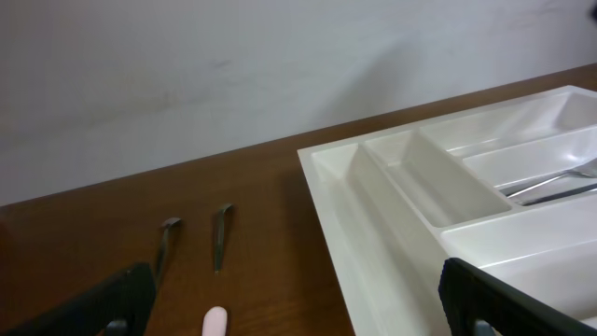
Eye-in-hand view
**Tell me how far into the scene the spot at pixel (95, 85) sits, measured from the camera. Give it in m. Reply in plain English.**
The range from the camera to the spot at pixel (95, 85) is 0.527 meters.

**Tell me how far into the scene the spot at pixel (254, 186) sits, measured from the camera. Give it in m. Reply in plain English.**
The range from the camera to the spot at pixel (254, 186) is 0.480 meters.

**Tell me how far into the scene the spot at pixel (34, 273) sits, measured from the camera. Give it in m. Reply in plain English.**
The range from the camera to the spot at pixel (34, 273) is 0.394 meters.

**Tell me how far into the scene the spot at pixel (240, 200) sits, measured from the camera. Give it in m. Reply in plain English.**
The range from the camera to the spot at pixel (240, 200) is 0.455 meters.

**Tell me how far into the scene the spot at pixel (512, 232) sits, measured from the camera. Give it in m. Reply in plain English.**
The range from the camera to the spot at pixel (512, 232) is 0.269 meters.

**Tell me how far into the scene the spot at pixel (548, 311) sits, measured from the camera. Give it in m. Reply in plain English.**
The range from the camera to the spot at pixel (548, 311) is 0.061 meters.

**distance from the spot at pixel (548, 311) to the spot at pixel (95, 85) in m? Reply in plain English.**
The distance separating the spot at pixel (548, 311) and the spot at pixel (95, 85) is roughly 0.645 meters.

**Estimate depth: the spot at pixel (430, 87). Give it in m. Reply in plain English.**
From the viewpoint of this photo, the spot at pixel (430, 87) is 0.637 meters away.

